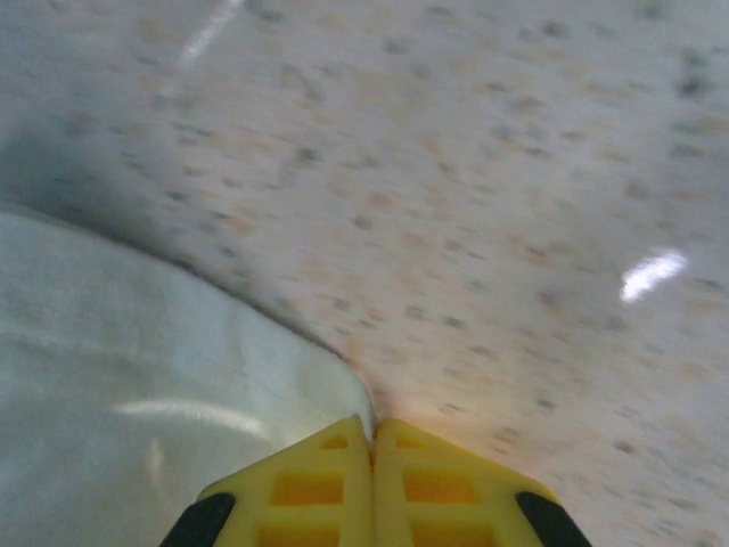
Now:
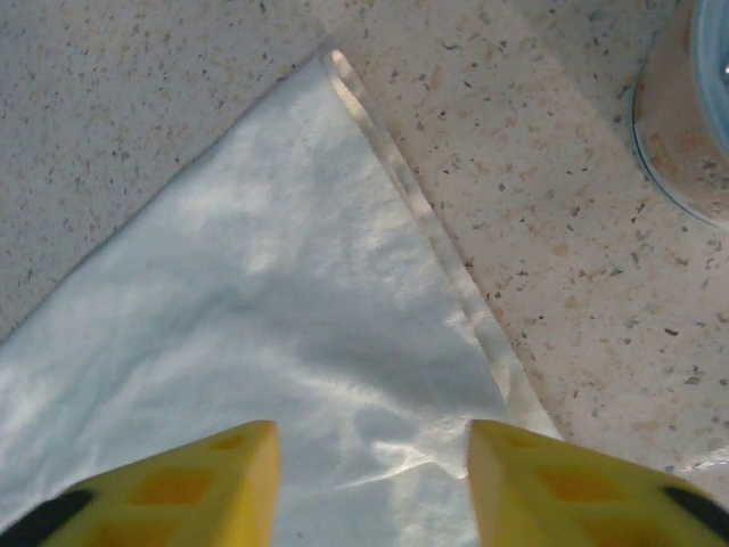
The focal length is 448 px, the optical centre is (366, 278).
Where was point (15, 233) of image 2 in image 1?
out of view
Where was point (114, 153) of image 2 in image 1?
out of view
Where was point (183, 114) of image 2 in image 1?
out of view
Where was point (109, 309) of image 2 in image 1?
out of view
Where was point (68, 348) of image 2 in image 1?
out of view
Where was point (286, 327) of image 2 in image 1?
out of view
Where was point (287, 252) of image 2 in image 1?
out of view
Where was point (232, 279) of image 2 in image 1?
out of view
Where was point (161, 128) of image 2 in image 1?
out of view
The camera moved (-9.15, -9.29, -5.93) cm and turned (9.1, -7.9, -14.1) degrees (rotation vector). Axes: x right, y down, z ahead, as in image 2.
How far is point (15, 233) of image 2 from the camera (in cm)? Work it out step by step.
In image 1: out of view, so can't triangulate
Depth by eye ≈ 24.6 cm
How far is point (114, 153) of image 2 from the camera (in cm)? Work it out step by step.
In image 1: out of view, so can't triangulate
Depth by eye ≈ 20.8 cm
